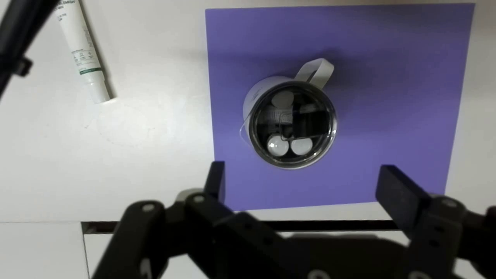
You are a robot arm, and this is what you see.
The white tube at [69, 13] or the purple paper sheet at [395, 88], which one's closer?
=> white tube
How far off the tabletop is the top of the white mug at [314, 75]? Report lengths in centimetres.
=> 10
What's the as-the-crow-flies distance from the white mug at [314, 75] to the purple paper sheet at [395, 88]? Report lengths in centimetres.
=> 16
